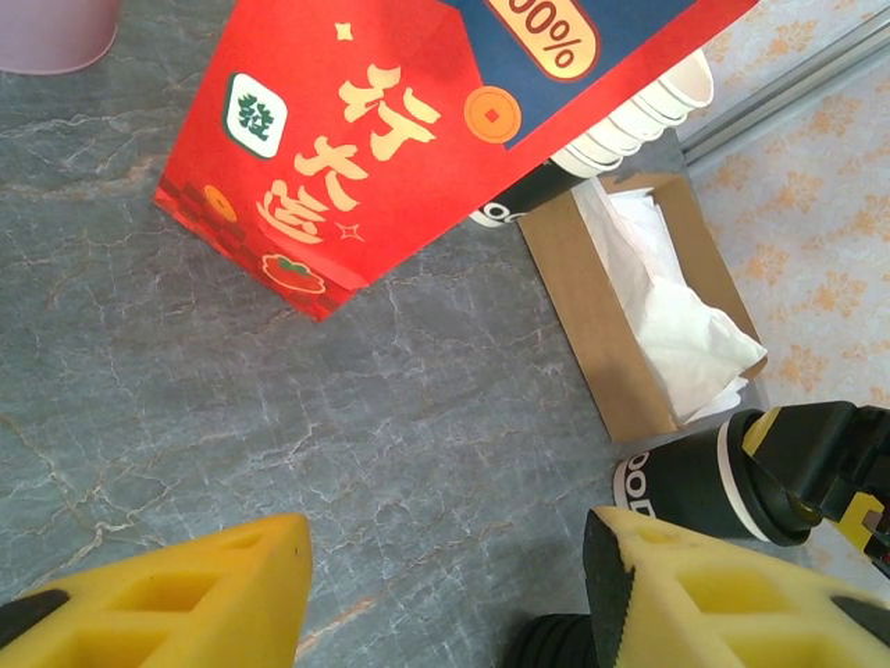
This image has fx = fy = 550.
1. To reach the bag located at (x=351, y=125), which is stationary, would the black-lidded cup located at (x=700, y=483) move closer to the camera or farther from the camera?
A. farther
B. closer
B. closer
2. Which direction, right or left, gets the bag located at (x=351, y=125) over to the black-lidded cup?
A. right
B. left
A. right
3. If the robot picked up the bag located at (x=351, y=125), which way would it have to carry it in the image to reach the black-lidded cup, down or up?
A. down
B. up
A. down
